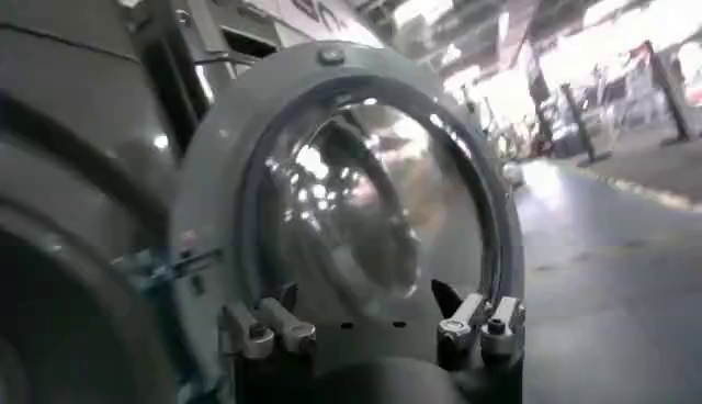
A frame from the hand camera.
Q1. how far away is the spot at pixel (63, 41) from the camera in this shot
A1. Estimated at 36.1cm.

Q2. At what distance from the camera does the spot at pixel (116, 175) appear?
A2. Roughly 36.2cm from the viewpoint.

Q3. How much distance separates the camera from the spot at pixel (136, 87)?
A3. Maybe 42.3cm.

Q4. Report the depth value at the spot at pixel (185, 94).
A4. Close to 52.1cm.

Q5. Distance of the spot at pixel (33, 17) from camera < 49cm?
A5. Yep.

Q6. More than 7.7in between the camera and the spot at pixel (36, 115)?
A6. Yep.

